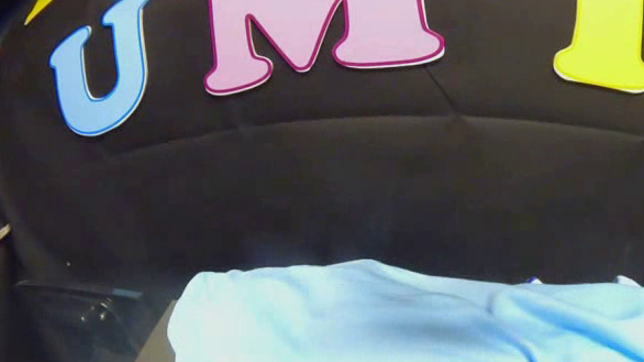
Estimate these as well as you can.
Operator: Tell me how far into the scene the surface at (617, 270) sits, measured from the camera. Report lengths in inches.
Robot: The surface at (617, 270) sits about 19.3 in away.
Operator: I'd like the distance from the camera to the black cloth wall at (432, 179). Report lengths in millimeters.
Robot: It's about 520 mm away.
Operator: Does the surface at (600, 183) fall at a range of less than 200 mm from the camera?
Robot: no
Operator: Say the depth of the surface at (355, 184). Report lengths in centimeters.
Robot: It's roughly 55.8 cm from the lens.
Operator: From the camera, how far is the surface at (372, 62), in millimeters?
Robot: The camera is 467 mm from the surface at (372, 62).
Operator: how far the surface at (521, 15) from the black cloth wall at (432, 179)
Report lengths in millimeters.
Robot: My estimate is 307 mm.
